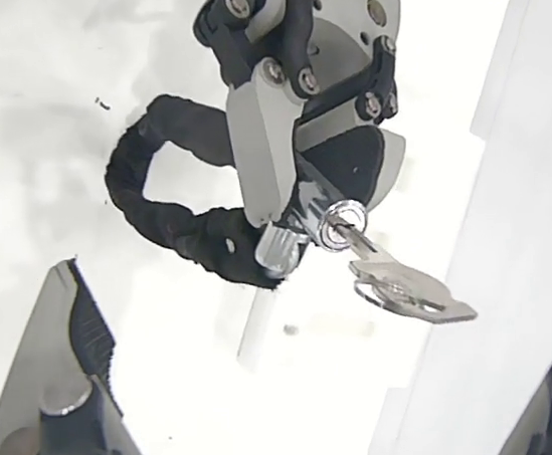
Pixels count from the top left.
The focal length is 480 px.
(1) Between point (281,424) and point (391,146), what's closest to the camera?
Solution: point (391,146)
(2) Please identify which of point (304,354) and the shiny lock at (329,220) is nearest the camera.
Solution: the shiny lock at (329,220)
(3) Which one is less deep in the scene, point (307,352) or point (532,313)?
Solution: point (307,352)
